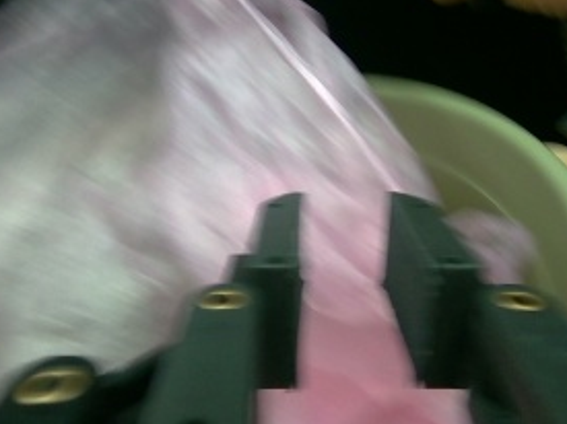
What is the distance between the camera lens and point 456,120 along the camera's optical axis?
18.1 centimetres

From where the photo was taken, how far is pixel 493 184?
174 mm

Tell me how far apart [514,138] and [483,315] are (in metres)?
0.111

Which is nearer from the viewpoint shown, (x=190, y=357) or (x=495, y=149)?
(x=190, y=357)

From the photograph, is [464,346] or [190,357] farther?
[464,346]

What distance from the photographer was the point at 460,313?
0.078m

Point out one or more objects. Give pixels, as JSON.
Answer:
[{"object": "bag", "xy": [79, 165]}]

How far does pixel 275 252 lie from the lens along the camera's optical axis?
82mm

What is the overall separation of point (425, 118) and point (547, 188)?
0.212ft

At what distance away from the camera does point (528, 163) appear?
15.3 cm

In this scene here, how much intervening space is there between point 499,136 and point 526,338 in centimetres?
12.2

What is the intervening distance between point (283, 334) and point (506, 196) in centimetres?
12.7

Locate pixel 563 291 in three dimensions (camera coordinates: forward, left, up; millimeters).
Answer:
(138, -91, -26)

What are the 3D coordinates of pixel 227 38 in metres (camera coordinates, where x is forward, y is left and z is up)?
(0.193, 0.023, 0.074)

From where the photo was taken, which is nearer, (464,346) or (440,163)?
(464,346)

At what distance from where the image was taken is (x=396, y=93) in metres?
0.203

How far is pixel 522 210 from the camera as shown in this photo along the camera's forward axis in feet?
0.527

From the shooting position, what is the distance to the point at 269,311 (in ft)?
0.257
